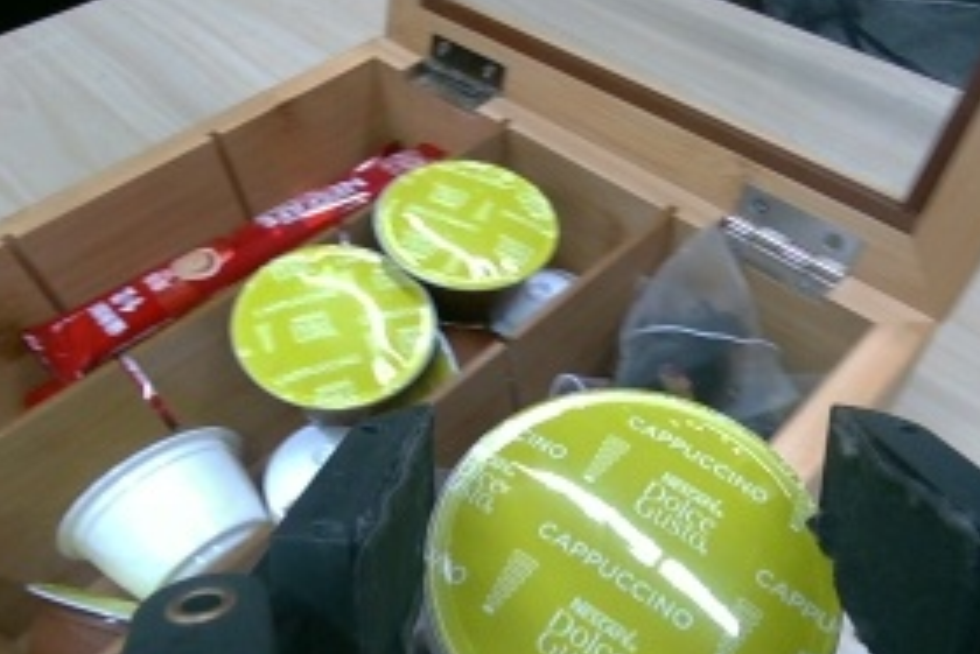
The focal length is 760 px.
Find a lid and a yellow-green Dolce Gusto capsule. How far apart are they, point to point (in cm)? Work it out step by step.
Lid: pixel (334, 323), depth ≈ 20.4 cm
Yellow-green Dolce Gusto capsule: pixel (638, 610), depth ≈ 8.3 cm
Offset across the image ≈ 8.3 cm
Depth offset = 20.4 − 8.3 = 12.1 cm
Straight-line distance = √(offset across the image² + depth offset²) = √(8.3² + 12.1²) = 14.7 cm
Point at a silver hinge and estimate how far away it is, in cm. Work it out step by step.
Pixel: (789, 243)
Opposite edges: (730, 215), (845, 273)
Size in pixels = √((845 − 730)² + (273 − 215)²) = 129 px
Actual size ≈ 3.8 cm
Distance = focal length × actual size / size in pixels = 760 × 3.8 / 129 = 22.4 cm
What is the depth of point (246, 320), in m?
0.201
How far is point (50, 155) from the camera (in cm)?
37.3
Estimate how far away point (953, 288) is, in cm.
19.5
